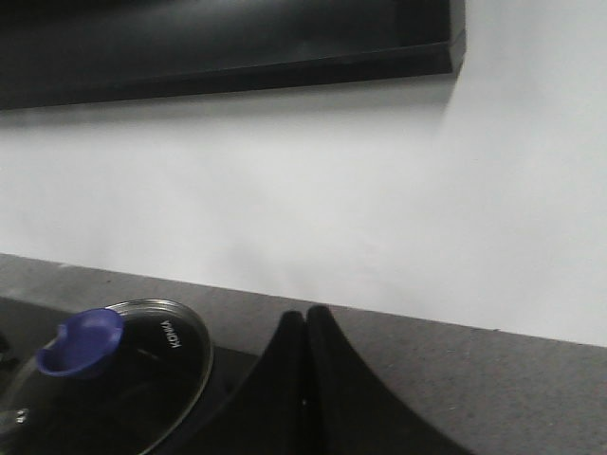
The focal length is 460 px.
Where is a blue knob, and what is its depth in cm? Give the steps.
Pixel: (87, 340)
Edges: (58, 325), (107, 365)
Size in the image = √((107 - 58)² + (365 - 325)²) = 63 px
Physical size ≈ 5.2 cm
Depth = focal length × physical size / size in the image = 460 × 5.2 / 63 = 38.0 cm
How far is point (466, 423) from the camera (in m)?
0.434
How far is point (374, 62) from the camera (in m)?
0.350
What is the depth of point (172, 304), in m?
0.432
